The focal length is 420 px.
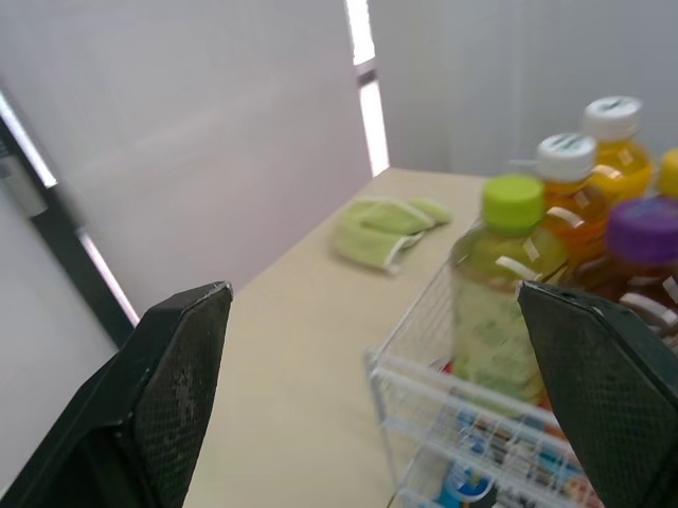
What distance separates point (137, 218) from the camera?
0.685 metres

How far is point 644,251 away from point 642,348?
0.167 meters

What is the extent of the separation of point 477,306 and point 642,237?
89 millimetres

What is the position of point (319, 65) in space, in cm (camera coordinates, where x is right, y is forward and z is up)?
(-5.0, 90.2, 41.1)

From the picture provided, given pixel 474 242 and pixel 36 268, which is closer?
pixel 474 242

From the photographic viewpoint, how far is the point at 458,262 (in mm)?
252

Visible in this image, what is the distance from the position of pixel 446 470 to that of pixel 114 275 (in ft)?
1.918

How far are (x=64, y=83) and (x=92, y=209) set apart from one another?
0.179 m

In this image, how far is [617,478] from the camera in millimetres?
68

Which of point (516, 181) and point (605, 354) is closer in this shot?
point (605, 354)

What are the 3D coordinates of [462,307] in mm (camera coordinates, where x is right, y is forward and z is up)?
(74, 258, -34)

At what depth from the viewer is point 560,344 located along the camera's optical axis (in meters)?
0.084

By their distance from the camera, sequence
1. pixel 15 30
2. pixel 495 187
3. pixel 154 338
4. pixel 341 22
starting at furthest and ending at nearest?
pixel 341 22 → pixel 15 30 → pixel 495 187 → pixel 154 338

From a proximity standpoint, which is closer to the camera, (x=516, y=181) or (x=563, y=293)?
(x=563, y=293)

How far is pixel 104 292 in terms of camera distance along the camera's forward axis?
2.166ft

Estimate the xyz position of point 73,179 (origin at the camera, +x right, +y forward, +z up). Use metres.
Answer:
(-0.395, 0.602, 0.109)

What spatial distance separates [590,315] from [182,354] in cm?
7.2

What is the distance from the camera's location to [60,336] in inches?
24.74

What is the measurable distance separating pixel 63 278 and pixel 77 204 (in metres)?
0.112

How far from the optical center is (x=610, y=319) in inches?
2.81

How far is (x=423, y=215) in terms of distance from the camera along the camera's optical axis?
685 millimetres

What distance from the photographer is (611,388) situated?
2.67 inches

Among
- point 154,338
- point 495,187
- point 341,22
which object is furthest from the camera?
point 341,22
